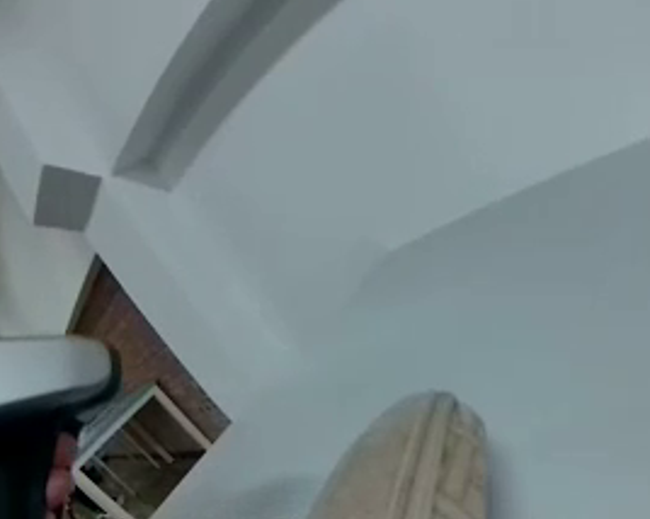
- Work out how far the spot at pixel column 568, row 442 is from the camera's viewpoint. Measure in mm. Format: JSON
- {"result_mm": 181}
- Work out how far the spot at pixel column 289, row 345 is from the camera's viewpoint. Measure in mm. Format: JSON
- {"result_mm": 1494}
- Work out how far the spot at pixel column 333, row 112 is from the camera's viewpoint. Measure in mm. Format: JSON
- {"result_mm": 975}
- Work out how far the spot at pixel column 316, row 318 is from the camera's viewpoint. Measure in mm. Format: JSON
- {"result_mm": 1338}
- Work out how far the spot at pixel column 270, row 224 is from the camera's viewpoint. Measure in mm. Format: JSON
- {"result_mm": 1255}
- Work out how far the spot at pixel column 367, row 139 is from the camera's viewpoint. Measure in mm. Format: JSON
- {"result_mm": 959}
